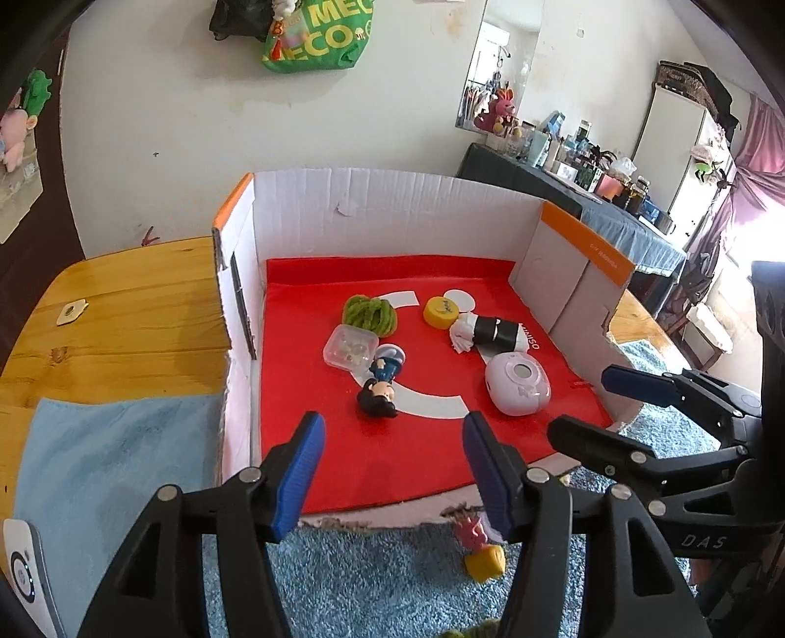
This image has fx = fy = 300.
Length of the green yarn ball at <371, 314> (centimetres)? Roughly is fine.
The estimated length of the green yarn ball at <371, 314> is 4 cm.
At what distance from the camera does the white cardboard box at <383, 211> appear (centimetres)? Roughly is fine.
Relative to the camera, the white cardboard box at <383, 211> sits at a depth of 24 cm.
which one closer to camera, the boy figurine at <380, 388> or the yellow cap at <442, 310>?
Out of the boy figurine at <380, 388> and the yellow cap at <442, 310>, closest to the camera is the boy figurine.
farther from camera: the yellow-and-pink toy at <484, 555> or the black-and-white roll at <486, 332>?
In this photo, of the yellow-and-pink toy at <484, 555> and the black-and-white roll at <486, 332>, the more distant one is the black-and-white roll.
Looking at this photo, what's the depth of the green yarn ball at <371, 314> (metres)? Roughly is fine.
The camera sees the green yarn ball at <371, 314> at a depth of 0.21 m.
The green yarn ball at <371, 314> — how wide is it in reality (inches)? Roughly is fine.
To grasp the green yarn ball at <371, 314>, the gripper must open about 1 in.
